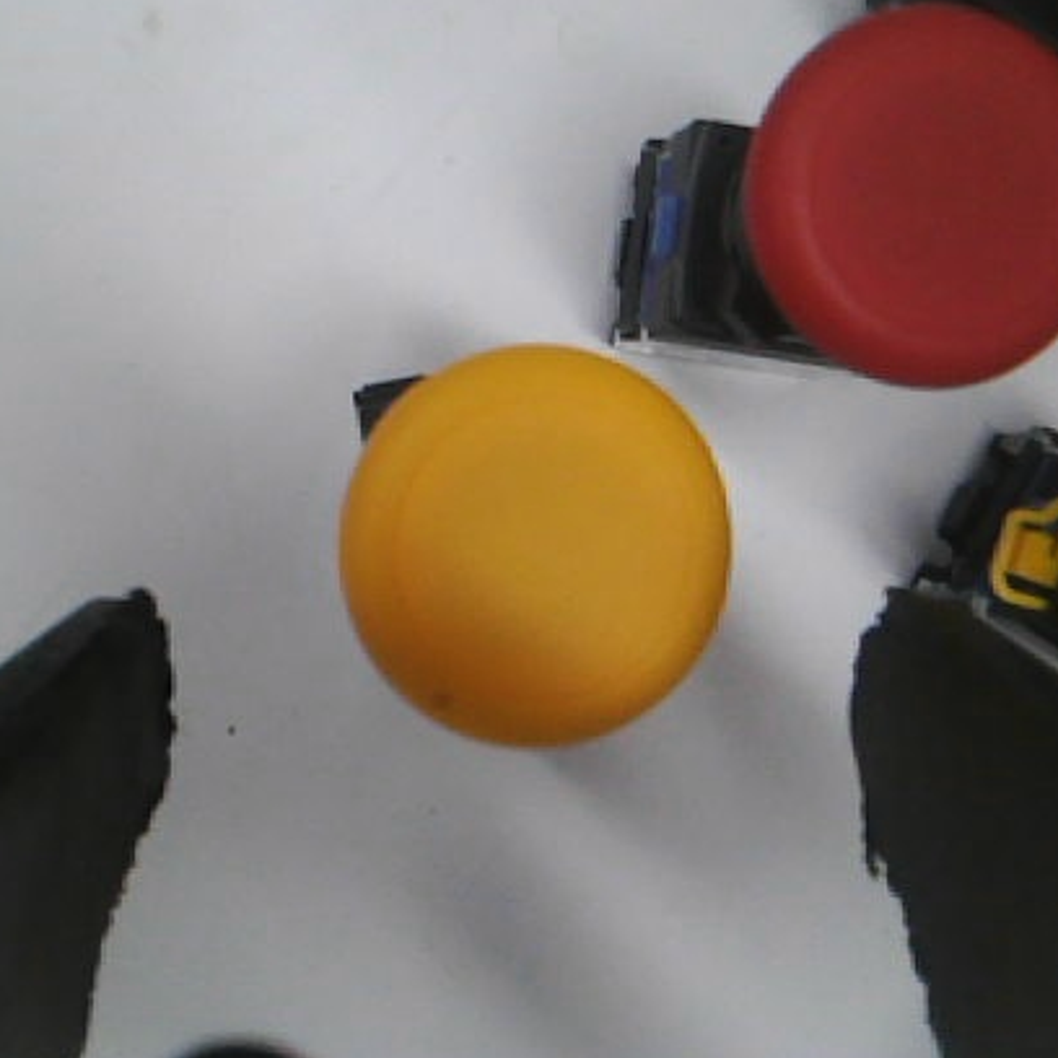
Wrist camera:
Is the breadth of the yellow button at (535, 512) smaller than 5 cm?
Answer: Yes.
